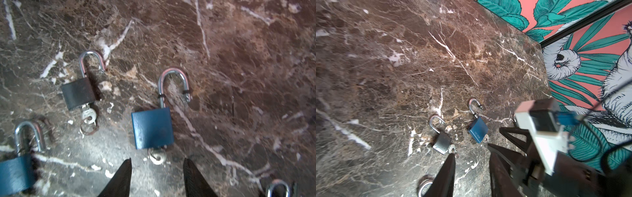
| closer to gripper tips (the dark padlock at (78, 92), the blue padlock at (152, 127)) | the blue padlock |
| the silver key at (157, 156) left/right from fingers | right by 0.2 cm |
| gripper advance needed to reach the silver key at (157, 156) | 3.2 cm |
